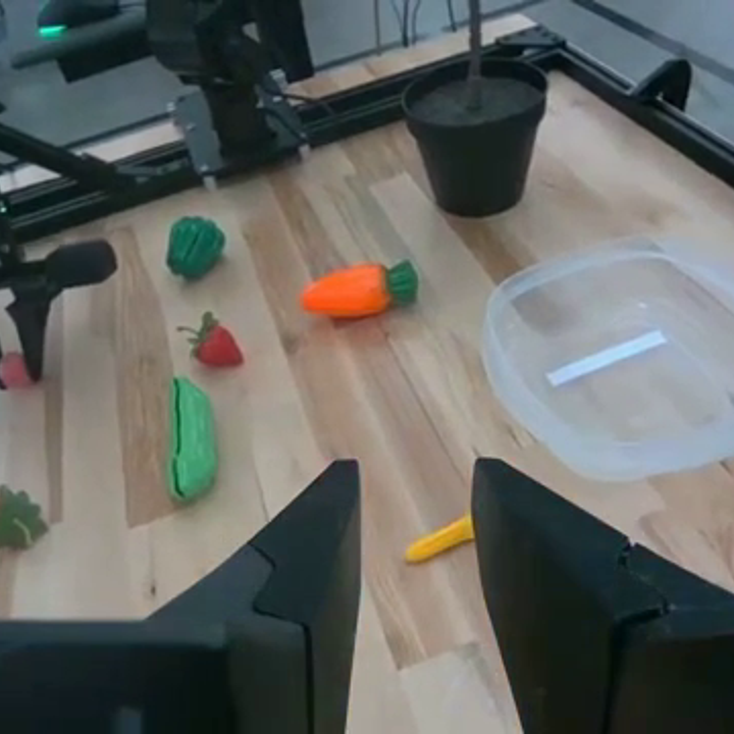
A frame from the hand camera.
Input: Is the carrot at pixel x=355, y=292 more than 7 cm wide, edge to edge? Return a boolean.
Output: False
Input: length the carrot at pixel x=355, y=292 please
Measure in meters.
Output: It measures roughly 0.092 m.
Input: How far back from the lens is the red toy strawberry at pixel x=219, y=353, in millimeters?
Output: The depth is 506 mm.
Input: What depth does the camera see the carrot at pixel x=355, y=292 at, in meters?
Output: The carrot at pixel x=355, y=292 sits about 0.506 m away.
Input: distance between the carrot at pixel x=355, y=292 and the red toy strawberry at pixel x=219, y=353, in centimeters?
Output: About 11.4 cm.
